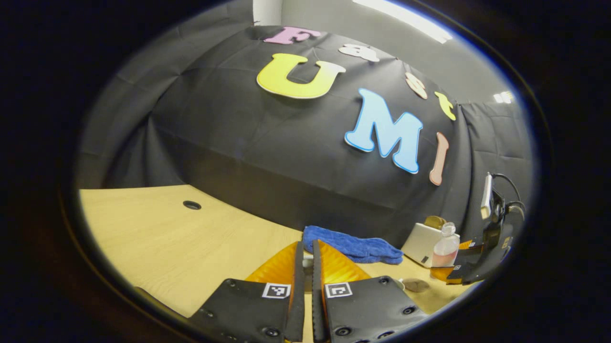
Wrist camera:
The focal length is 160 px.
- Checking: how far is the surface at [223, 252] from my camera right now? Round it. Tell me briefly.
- From where the picture was taken, the surface at [223, 252] is about 22cm away.
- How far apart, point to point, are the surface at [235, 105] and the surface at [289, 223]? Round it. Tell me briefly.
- Straight-line distance, the surface at [235, 105] to the surface at [289, 223]: 52cm.
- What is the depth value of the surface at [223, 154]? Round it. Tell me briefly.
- The surface at [223, 154] appears at a camera distance of 47cm.
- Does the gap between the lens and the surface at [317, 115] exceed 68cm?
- No.
